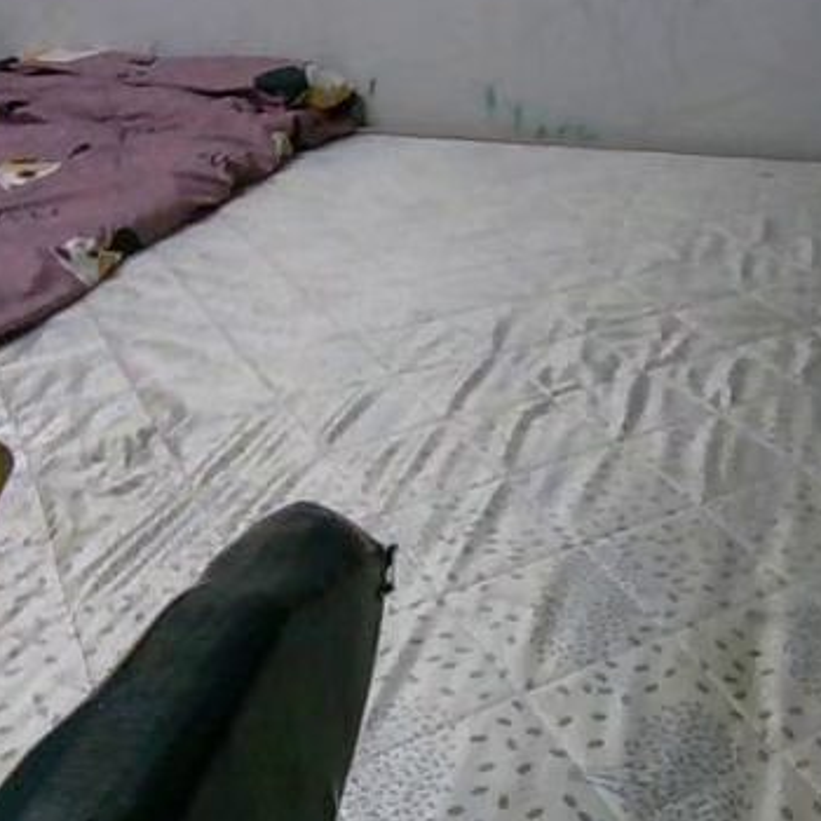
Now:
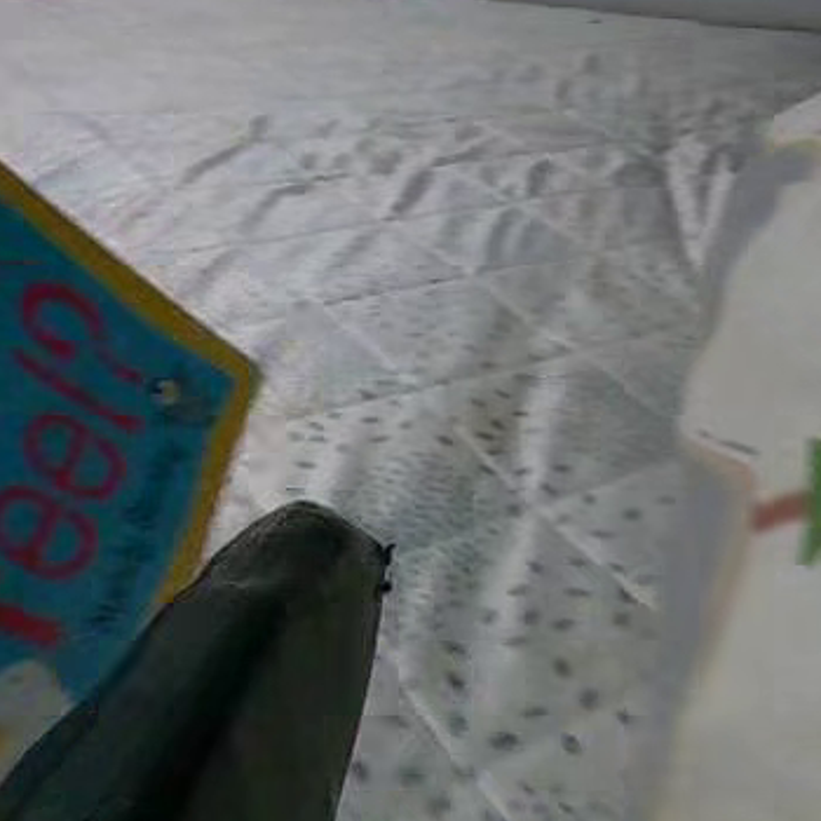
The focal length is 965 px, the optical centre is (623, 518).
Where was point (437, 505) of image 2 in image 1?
[704, 753]
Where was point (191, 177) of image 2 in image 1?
[457, 403]
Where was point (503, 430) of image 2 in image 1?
[743, 671]
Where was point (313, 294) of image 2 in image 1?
[574, 532]
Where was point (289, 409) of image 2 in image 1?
[577, 658]
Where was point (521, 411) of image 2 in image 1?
[756, 651]
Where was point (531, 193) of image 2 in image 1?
[734, 400]
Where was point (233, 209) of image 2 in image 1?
[496, 437]
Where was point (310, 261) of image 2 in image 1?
[566, 493]
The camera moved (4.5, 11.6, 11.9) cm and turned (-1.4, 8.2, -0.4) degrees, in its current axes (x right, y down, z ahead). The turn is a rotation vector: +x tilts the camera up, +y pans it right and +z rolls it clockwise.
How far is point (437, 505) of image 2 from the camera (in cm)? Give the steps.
Match in image 1: (704, 753)
Lens distortion: small
Without the rotation = (704, 753) rotated by (1.4, -8.2, 0.4) degrees = (564, 728)
Disparity in y = 728 − 505 = 223 px
Pixels from centre = 728 − 518 = 210 px
Depth = (focal length × move down − pixels from centre × move ahead) ÷ disparity = (965 × 11.6 − 210 × 11.9) ÷ 223 = (11194 − 2499) ÷ 223 = 8695 ÷ 223 = 39.0 cm
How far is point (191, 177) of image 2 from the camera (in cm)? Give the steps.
Match in image 1: (457, 403)
Lens distortion: small
Without the rotation = (457, 403) rotated by (1.4, -8.2, 0.4) degrees = (310, 373)
Disparity in y = 373 − 177 = 196 px
Pixels from centre = 373 − 518 = -145 px
Depth = (focal length × move down − pixels from centre × move ahead) ÷ disparity = (965 × 11.6 − (-145) × 11.9) ÷ 196 = (11194 − (-1725.5)) ÷ 196 = 12919.5 ÷ 196 = 65.9 cm
